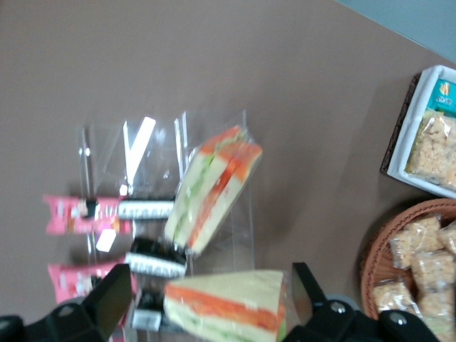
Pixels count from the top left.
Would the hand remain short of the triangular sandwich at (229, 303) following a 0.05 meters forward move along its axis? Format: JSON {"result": true}
